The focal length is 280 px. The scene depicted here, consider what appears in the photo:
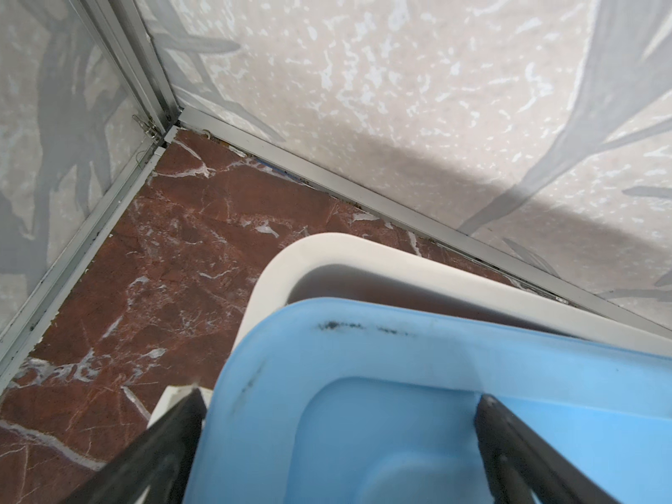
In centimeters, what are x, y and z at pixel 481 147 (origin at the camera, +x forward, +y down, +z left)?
(24.8, -8.6, -12.8)

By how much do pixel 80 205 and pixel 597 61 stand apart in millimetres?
452

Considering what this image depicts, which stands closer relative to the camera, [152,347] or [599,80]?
[599,80]

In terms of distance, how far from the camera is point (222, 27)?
0.766 ft

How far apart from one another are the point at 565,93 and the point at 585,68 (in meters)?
0.02

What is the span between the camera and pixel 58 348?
0.23 metres

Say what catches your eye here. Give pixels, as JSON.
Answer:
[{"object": "blue lid", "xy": [548, 349]}]

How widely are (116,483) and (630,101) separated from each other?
298mm

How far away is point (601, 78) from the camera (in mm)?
174

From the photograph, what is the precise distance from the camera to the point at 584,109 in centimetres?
19.3

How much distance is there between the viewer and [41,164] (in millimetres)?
249

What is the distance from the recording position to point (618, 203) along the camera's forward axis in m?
0.25

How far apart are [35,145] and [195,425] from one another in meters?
0.29

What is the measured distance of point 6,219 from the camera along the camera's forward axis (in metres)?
0.24

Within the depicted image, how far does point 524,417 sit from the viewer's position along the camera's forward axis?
0.319 feet

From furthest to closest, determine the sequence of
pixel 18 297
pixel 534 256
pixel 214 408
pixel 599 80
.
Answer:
pixel 534 256, pixel 18 297, pixel 599 80, pixel 214 408

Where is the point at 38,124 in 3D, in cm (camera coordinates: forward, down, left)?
(23.5, -9.8, 24.6)
